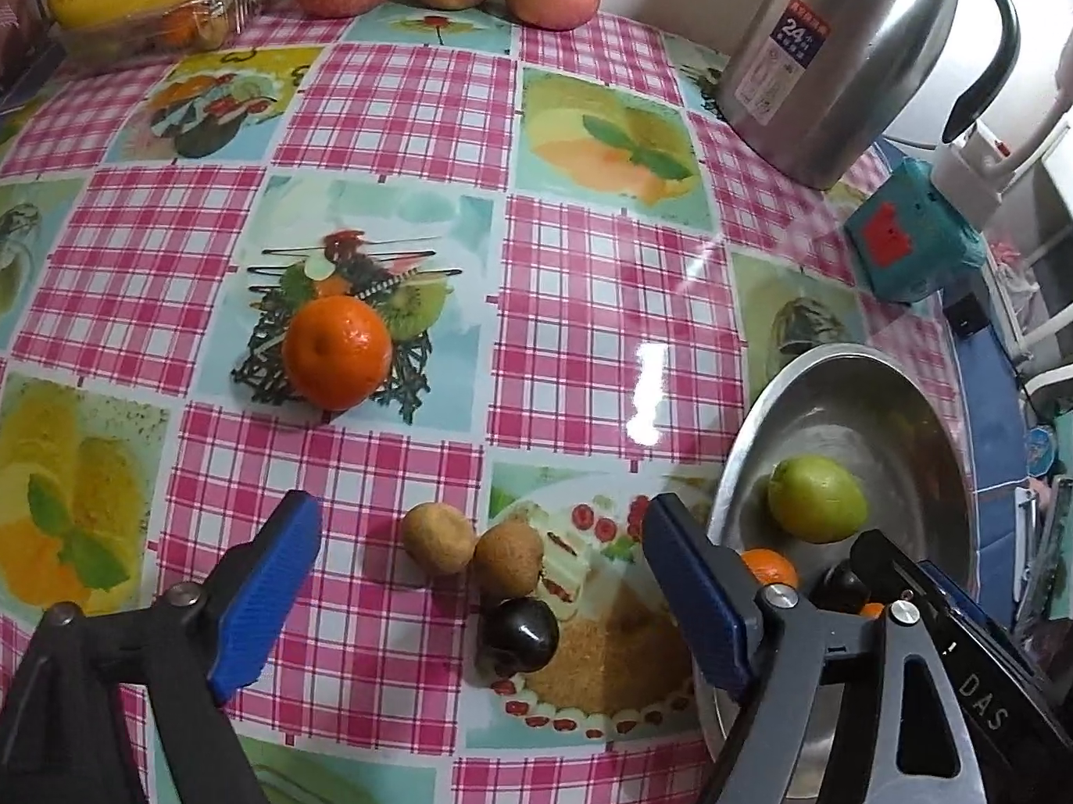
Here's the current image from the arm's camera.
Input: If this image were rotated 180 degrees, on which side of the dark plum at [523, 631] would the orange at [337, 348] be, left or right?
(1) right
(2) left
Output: (1) right
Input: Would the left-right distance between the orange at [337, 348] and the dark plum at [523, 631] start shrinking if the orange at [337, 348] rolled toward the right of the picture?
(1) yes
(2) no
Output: (1) yes
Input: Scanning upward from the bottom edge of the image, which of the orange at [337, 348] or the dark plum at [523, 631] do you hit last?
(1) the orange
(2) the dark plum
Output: (1) the orange
